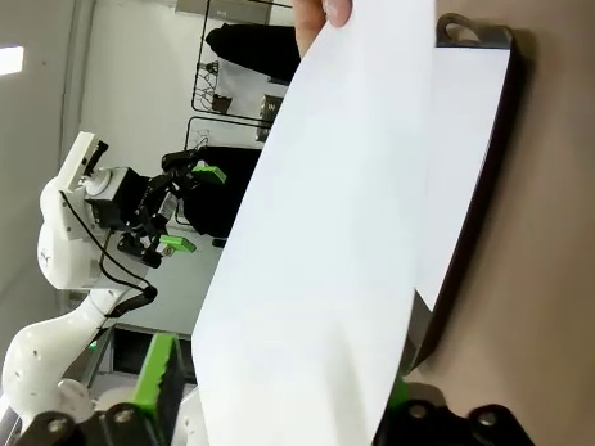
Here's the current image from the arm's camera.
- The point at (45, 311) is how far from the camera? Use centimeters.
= 398.4
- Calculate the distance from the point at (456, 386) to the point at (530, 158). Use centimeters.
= 23.3
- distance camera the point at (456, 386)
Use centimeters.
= 43.5
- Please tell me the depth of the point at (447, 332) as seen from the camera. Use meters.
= 0.478
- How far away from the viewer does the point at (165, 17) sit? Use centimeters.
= 373.6
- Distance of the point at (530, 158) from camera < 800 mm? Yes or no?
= Yes.
